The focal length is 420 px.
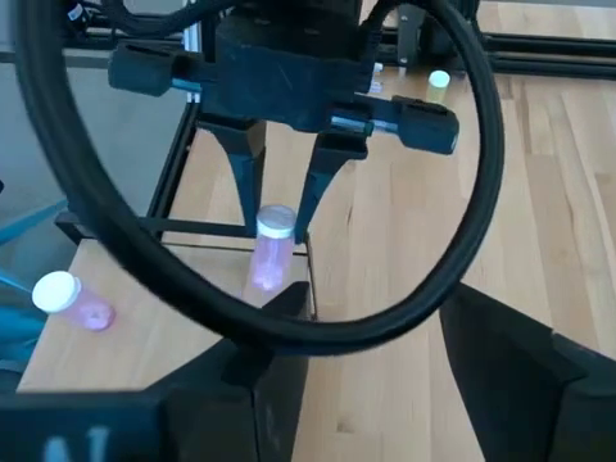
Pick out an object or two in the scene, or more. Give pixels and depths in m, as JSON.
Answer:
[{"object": "pink medicine bottle", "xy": [272, 250], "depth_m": 0.276}]

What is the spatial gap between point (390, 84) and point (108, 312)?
52.0 centimetres

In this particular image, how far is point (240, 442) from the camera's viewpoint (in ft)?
0.177

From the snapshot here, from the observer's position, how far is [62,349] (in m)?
0.326

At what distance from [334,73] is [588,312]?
0.458 meters

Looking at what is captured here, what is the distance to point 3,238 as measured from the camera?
140.2cm

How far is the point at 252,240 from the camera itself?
36.6 centimetres

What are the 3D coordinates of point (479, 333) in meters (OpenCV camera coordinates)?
(0.036, 0.021, 0.083)

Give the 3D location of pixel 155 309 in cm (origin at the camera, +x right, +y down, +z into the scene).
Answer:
(-12.0, 6.3, 33.7)

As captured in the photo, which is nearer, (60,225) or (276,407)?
(276,407)

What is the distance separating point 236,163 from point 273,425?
194mm

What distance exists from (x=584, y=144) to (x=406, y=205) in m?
0.291

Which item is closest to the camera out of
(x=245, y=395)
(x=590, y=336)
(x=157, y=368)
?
(x=245, y=395)

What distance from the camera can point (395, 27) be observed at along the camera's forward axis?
2.259 ft

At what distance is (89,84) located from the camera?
1878mm

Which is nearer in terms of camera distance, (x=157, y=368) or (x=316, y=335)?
(x=316, y=335)

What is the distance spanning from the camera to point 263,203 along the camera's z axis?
1.821ft

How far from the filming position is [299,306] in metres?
0.089
